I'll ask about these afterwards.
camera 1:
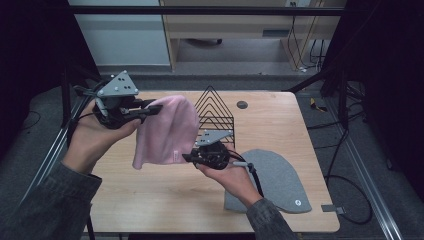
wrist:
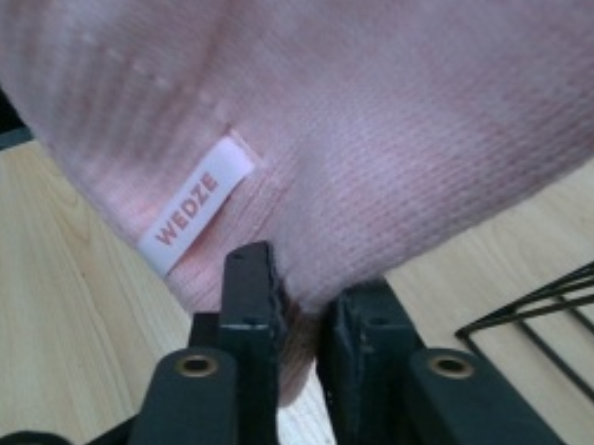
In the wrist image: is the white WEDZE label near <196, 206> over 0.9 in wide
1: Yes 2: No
2
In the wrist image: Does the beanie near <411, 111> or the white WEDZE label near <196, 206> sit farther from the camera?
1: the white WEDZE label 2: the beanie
1
